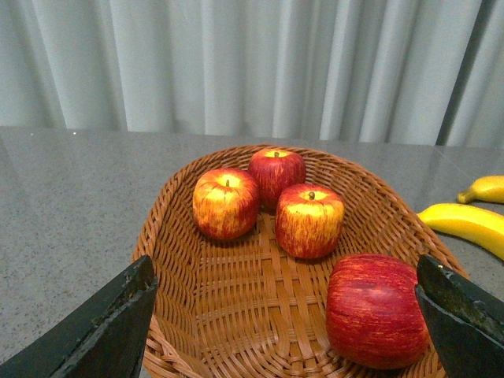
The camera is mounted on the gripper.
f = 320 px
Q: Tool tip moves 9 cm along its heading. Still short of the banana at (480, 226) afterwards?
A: yes
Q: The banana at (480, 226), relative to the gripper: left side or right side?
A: right
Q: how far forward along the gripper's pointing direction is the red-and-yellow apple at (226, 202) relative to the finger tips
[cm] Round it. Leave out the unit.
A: 17
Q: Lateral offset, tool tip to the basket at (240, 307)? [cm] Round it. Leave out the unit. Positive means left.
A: +2
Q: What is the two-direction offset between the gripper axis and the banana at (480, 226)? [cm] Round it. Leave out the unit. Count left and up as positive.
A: (-25, -13)
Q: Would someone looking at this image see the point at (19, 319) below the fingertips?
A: yes
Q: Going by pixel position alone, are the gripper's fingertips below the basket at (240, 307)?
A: no
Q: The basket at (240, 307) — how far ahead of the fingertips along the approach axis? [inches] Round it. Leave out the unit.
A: 4
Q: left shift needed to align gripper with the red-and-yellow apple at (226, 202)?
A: yes
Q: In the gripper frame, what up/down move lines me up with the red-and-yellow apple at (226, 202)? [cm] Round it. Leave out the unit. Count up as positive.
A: -8
